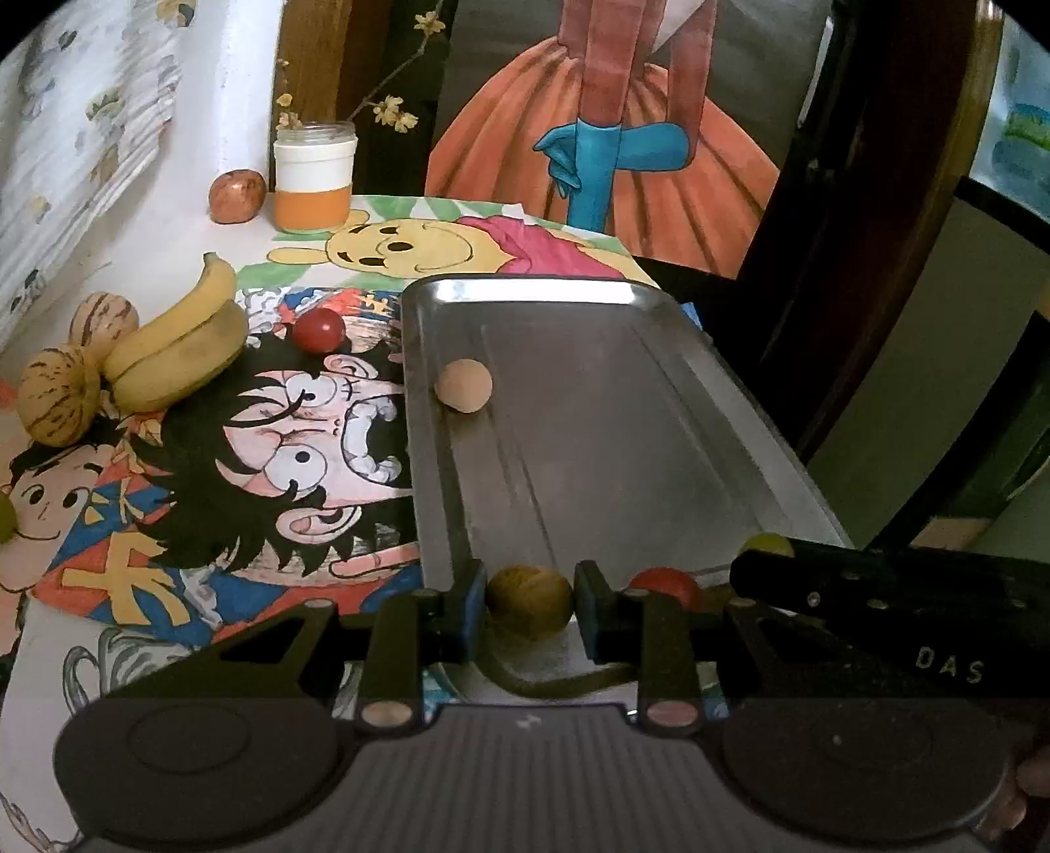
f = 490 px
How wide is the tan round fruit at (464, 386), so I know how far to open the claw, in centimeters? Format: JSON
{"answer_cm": 2.8}
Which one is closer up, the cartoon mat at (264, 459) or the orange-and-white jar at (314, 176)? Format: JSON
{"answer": "cartoon mat"}
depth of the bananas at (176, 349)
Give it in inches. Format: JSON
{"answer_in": 7.9}
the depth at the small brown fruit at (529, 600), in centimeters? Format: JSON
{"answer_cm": 13.6}
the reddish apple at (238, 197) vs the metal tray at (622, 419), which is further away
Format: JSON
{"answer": "reddish apple"}
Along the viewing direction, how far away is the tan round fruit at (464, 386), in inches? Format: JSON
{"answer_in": 9.4}
